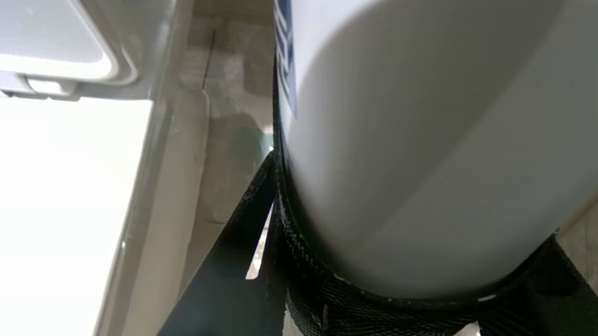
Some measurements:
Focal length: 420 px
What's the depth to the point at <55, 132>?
About 31.6 cm.
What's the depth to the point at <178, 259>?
About 66.2 cm.
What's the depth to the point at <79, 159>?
About 31.3 cm.
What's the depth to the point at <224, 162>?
About 75.0 cm.
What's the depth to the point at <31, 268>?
About 29.6 cm.
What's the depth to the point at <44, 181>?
About 30.9 cm.
